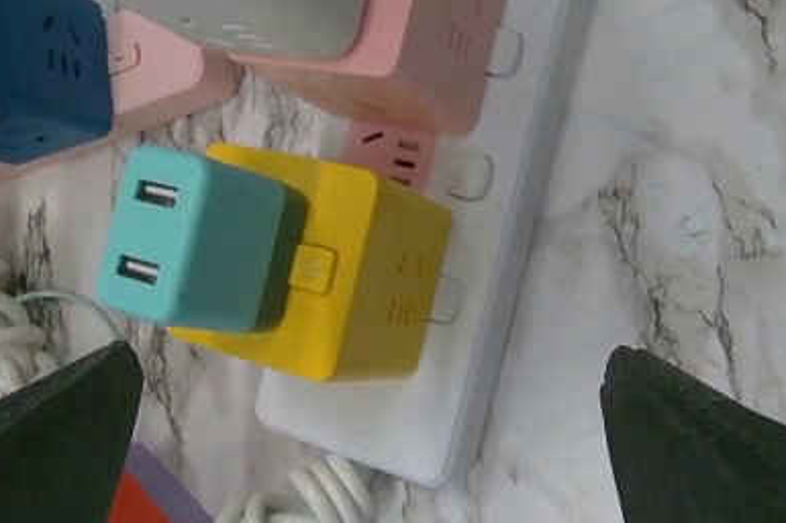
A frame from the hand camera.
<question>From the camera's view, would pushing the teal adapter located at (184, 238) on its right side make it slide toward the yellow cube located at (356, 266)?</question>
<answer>no</answer>
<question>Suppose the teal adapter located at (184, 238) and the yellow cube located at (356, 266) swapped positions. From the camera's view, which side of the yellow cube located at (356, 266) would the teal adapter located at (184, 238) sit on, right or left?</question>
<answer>right</answer>
